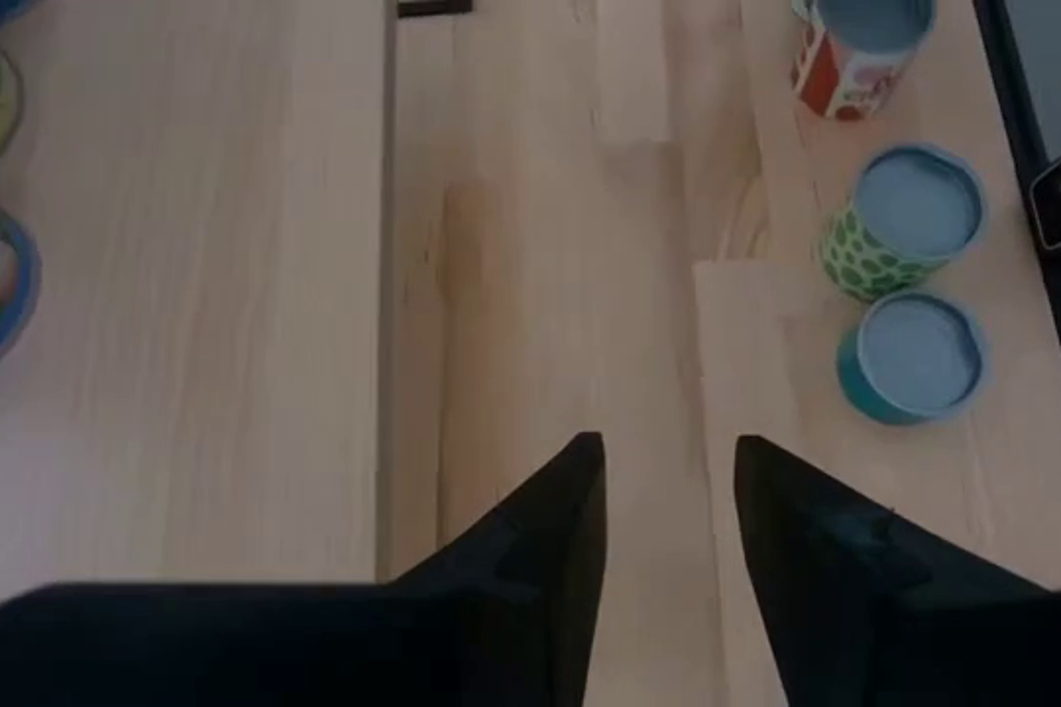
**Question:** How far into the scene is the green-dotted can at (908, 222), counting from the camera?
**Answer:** 30.4 cm.

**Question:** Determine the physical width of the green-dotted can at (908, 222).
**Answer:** 5.7 cm.

